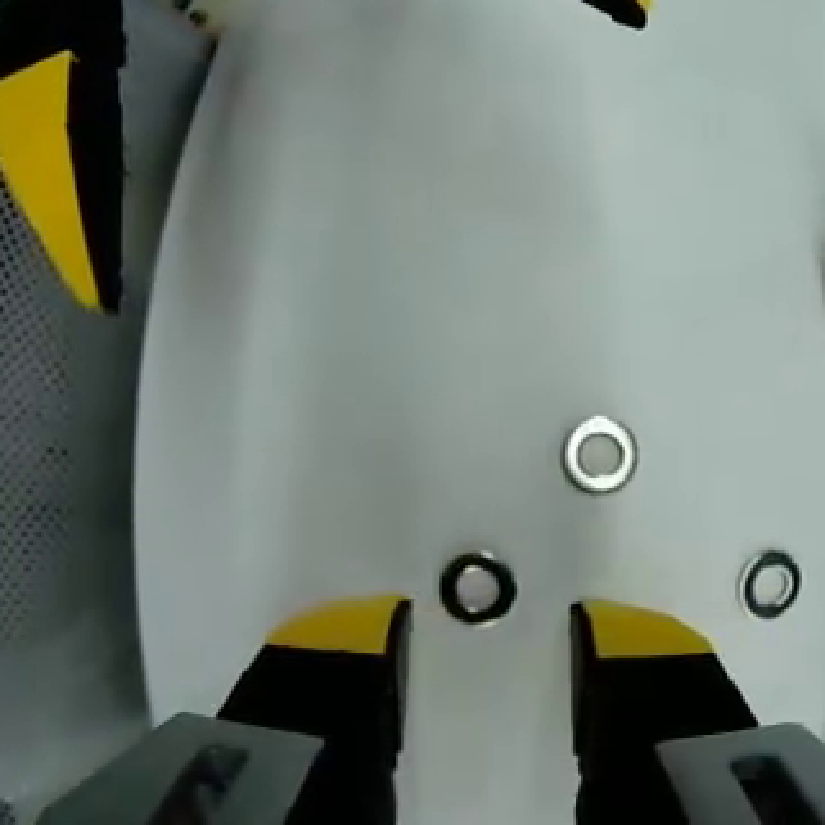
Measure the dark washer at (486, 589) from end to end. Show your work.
Physical size ≈ 1.9 cm
Endpoints: (440, 589), (515, 589)
Size in pixels = 515 - 440 = 75 px
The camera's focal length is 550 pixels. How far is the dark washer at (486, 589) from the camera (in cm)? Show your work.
Distance = focal length × physical size / size in pixels = 550 × 1.9 / 75 = 13.9 cm
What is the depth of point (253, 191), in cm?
16.5
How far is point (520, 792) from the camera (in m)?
0.12
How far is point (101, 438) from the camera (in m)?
0.17
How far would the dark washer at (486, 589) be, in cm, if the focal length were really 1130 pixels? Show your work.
Distance = focal length × physical size / size in pixels = 1130 × 1.9 / 75 = 28.6 cm
